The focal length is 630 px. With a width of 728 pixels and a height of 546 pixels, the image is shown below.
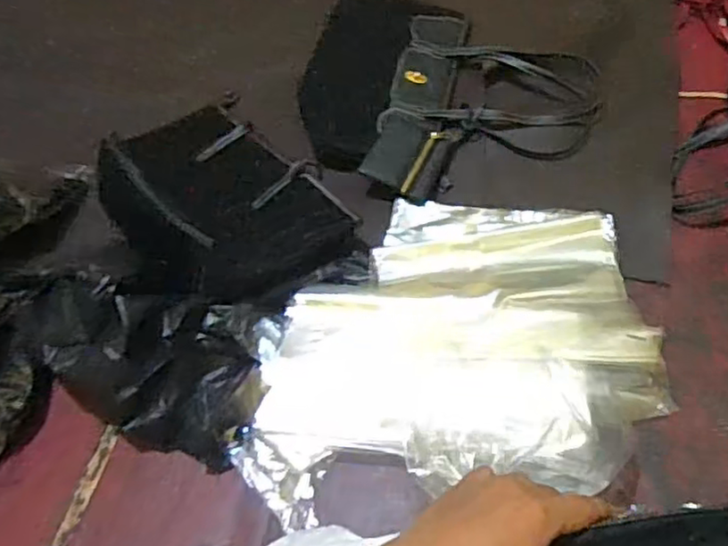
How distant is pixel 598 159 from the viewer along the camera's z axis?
0.89 meters

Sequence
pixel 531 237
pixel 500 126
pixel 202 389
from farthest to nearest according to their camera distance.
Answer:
pixel 500 126 → pixel 531 237 → pixel 202 389

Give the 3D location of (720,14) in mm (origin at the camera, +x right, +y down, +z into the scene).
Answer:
(704, -510, 1096)

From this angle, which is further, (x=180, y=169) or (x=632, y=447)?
(x=180, y=169)

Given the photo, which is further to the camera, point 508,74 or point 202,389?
point 508,74

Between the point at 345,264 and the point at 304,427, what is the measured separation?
0.671 ft

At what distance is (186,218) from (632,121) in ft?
2.10

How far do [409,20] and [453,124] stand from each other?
260 millimetres

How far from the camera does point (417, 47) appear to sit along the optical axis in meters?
1.07

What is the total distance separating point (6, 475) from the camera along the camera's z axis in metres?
0.82

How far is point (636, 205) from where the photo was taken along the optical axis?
0.84m

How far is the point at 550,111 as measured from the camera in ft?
3.13

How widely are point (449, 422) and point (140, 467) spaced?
337 millimetres

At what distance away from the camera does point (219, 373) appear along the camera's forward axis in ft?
2.50

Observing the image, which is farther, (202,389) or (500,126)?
(500,126)

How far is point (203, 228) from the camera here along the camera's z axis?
0.80 meters

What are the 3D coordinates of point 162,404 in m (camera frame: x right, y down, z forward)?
(-0.213, 0.139, 0.780)

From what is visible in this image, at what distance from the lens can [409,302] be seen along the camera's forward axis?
2.552 feet

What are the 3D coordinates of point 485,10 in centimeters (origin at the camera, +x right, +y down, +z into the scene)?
(22.1, -48.1, 108.5)

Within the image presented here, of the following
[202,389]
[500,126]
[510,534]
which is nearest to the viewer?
[510,534]

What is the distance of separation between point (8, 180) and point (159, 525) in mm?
477

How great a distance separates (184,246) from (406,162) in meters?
0.33

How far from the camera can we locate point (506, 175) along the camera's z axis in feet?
3.03
